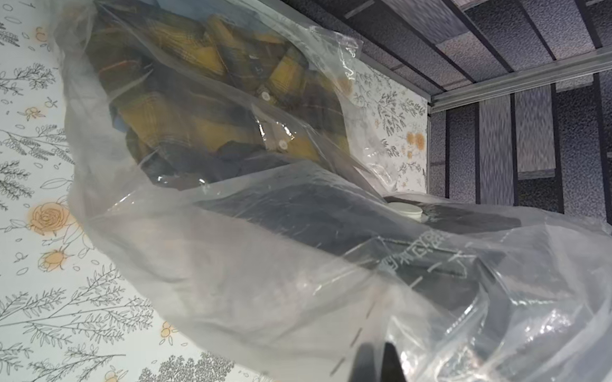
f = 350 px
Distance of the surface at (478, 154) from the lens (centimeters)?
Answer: Roughly 83 cm.
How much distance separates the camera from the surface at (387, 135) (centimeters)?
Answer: Somewhere near 75 cm.
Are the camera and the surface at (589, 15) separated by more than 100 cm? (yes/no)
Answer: no
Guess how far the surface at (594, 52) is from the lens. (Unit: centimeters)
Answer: 63 cm from the camera.
